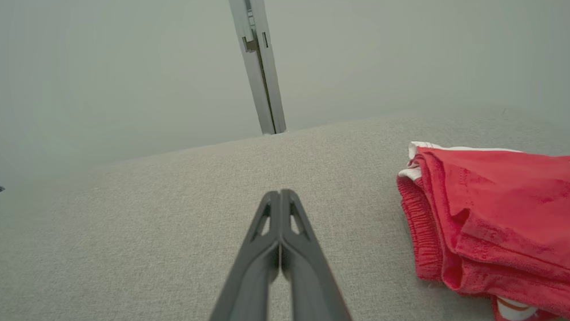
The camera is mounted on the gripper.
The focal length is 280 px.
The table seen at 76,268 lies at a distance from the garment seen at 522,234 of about 400 mm.
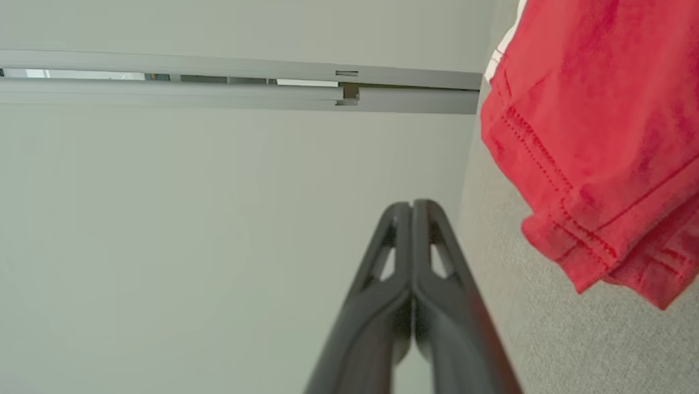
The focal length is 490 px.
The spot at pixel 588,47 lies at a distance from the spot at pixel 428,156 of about 718 mm.
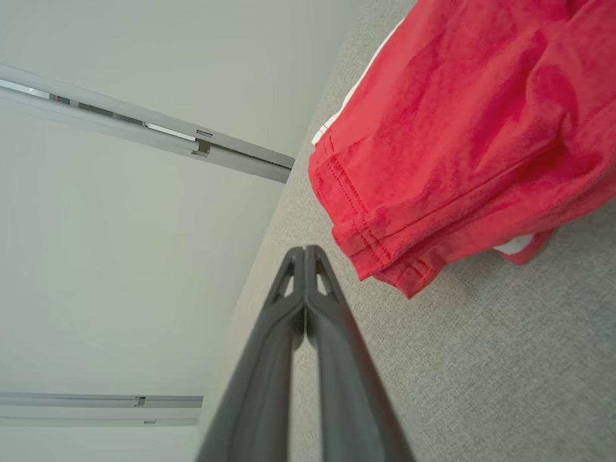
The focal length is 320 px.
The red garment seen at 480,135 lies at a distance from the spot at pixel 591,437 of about 132 mm.
